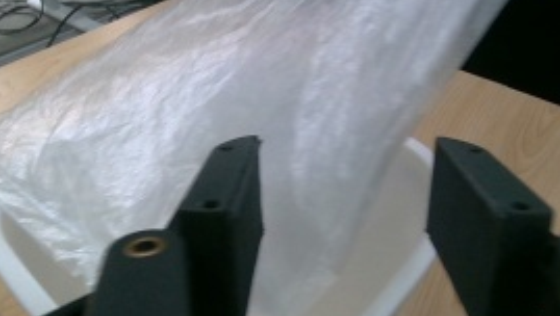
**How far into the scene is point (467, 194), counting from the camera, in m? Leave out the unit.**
0.085

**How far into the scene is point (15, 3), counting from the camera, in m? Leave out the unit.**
1.966

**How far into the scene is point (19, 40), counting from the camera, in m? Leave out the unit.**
1.772

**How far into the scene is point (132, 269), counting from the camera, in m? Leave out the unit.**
0.069

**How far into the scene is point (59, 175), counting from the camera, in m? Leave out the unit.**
0.155

